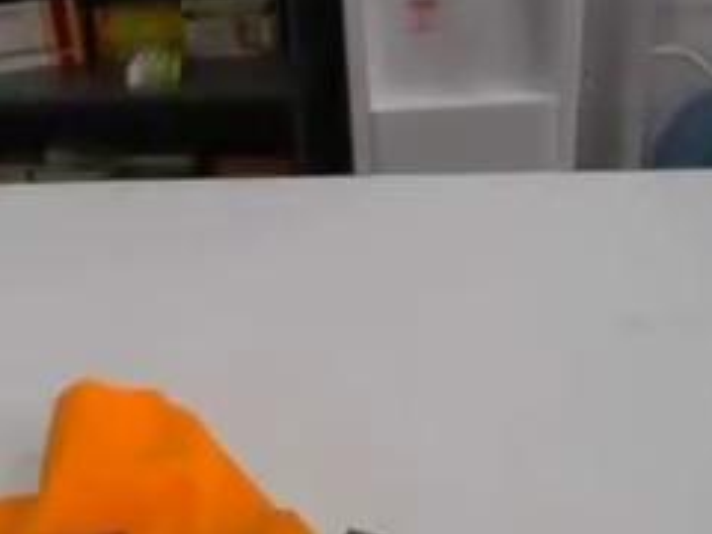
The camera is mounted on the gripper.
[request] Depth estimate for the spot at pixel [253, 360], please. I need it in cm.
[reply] Depth: 30.1 centimeters.
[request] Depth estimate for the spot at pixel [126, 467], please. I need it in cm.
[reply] Depth: 23.9 centimeters.
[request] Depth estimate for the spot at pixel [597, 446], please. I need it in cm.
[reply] Depth: 26.1 centimeters.
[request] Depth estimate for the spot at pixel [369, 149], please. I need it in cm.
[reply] Depth: 141.7 centimeters.
